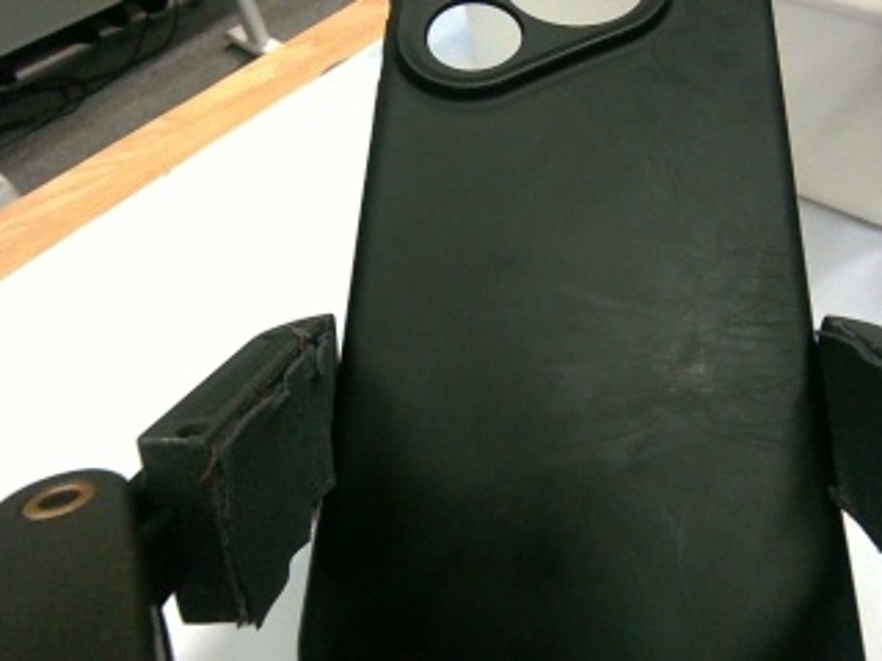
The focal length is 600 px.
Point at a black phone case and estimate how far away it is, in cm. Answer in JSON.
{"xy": [577, 513], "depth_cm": 7.6}
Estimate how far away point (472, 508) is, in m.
0.08
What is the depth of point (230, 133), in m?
0.36
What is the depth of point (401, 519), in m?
0.08
